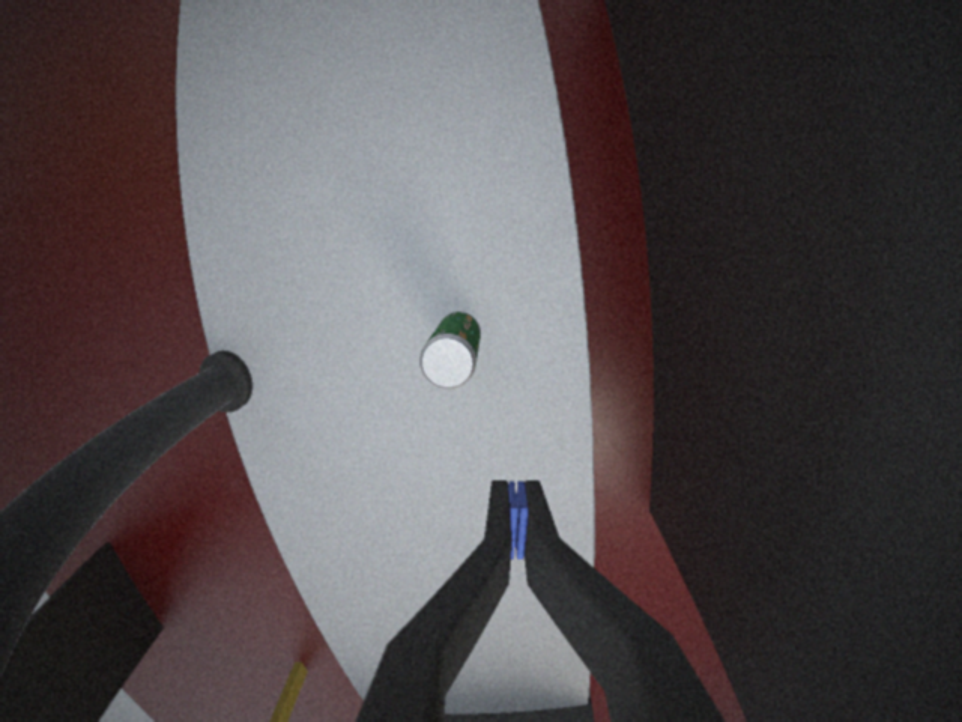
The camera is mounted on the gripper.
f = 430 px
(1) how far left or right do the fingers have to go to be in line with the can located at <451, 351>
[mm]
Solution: left: 39 millimeters
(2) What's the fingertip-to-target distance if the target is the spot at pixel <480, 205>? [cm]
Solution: ~42.0 centimeters
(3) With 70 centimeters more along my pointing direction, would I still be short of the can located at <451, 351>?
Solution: no
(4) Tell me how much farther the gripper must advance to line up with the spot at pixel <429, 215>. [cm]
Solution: ~40.5 centimeters
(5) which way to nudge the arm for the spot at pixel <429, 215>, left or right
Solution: left
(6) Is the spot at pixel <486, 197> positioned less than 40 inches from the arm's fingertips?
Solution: yes
